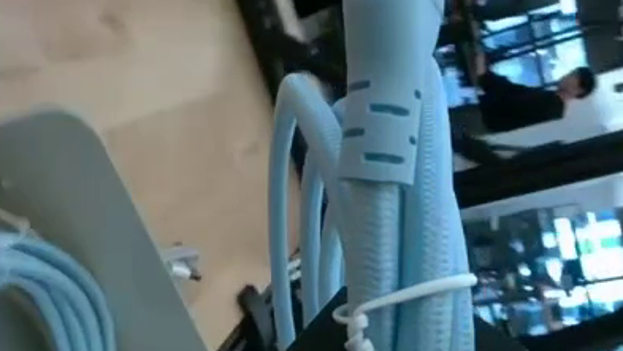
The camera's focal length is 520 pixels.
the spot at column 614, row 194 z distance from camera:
384 centimetres
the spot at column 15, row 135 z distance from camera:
23 centimetres
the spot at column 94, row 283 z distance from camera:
27 centimetres
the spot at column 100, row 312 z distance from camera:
27 centimetres
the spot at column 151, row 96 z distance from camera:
42 centimetres
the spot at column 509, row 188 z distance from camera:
57 centimetres
